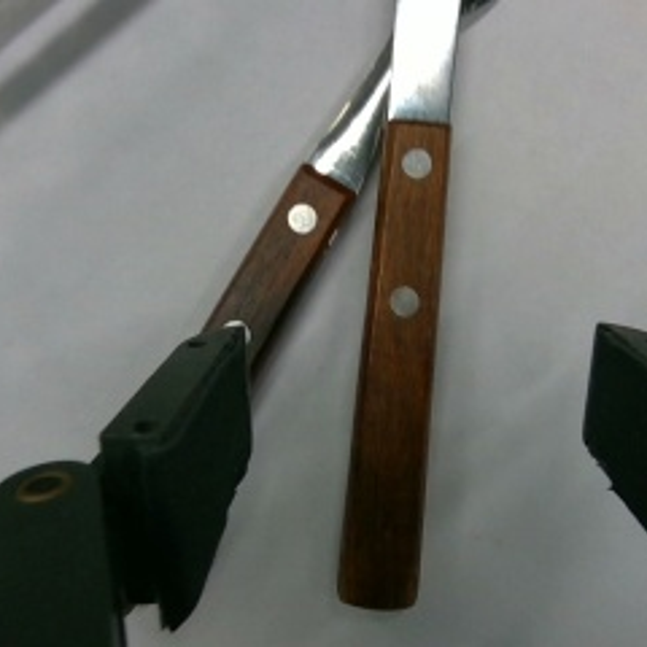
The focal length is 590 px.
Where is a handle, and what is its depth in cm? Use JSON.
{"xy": [381, 559], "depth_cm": 11.5}
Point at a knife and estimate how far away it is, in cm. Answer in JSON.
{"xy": [314, 208], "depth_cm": 11.7}
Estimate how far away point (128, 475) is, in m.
0.06
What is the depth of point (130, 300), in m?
0.12
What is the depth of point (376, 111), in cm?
12.4
